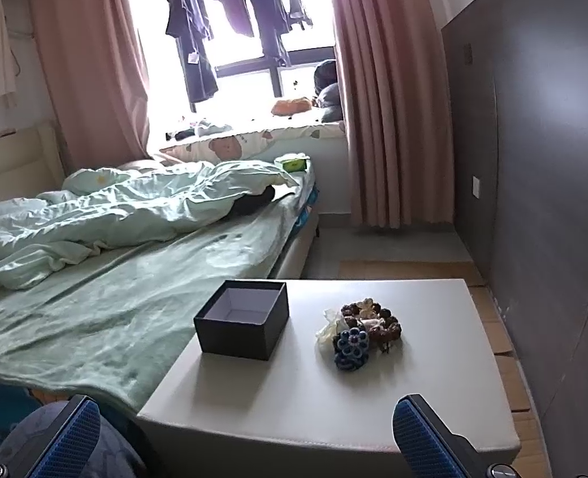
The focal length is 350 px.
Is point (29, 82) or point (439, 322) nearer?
point (439, 322)

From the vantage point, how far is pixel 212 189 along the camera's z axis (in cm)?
112.2

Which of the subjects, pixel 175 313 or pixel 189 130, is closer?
pixel 175 313

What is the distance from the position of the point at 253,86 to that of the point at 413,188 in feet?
5.60

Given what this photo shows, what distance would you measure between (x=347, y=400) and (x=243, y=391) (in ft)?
0.41

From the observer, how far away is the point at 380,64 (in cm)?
158.4

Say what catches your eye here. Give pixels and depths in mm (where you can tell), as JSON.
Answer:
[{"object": "open dark box", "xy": [243, 325], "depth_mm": 423}, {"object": "dark panelled wall", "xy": [579, 192]}, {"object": "low white table", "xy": [353, 390], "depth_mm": 367}]

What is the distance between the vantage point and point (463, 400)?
0.32m

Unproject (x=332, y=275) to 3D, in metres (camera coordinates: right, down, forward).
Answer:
(0.178, 0.162, 1.585)

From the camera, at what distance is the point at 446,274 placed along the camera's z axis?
57.89 inches

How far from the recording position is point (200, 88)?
229.4cm

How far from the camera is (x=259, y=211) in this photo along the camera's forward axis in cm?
109.9

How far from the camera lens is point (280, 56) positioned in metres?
2.26

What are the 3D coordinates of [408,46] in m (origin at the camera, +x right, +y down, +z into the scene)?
(0.617, -1.014, 1.551)

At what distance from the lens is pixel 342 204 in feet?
6.78

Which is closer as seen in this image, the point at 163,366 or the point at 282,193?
the point at 163,366

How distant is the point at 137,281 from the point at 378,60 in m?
1.55

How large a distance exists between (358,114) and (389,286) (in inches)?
54.21
